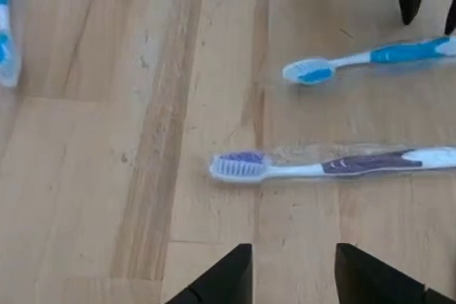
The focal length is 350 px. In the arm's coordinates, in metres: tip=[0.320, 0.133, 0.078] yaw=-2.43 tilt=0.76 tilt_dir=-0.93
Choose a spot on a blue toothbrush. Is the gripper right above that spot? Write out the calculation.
Blue toothbrush: pixel (2, 53)
Going straight down, the gripper lands at: (269, 292)
Offset right in the picture ≈ -0.148 m
Offset up in the picture ≈ 0.119 m
Picture right, in the arm's axes = (cos(yaw), sin(yaw)) = (cos(-2.43), sin(-2.43)) = (-0.757, -0.653)
Picture up, in the arm's axes = (-sin(yaw), cos(yaw)) = (0.653, -0.757)
Move = offset right × picture right + offset up × picture up = -0.148 × (-0.757, -0.653) + 0.119 × (0.653, -0.757) = (0.190, 0.007) m
Goal = tip + move = (0.320, 0.133) + (0.190, 0.007) = (0.510, 0.140) m
Length of the move = √(0.190² + 0.007²) = 0.190 m
Lined up (within 0.02 m)? 0.190 ≥ 0.02, so no
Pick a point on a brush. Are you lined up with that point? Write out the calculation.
Brush: pixel (244, 167)
Going straight down, the gripper lands at: (269, 292)
Offset right in the picture ≈ -0.015 m
Offset up in the picture ≈ 0.063 m
Picture right, in the arm's axes = (cos(yaw), sin(yaw)) = (cos(-2.43), sin(-2.43)) = (-0.757, -0.653)
Picture up, in the arm's axes = (-sin(yaw), cos(yaw)) = (0.653, -0.757)
Move = offset right × picture right + offset up × picture up = -0.015 × (-0.757, -0.653) + 0.063 × (0.653, -0.757) = (0.052, -0.038) m
Goal = tip + move = (0.320, 0.133) + (0.052, -0.038) = (0.372, 0.095) m
Length of the move = √(0.052² + (-0.038)²) = 0.064 m
Lined up (within 0.02 m)? 0.064 ≥ 0.02, so no
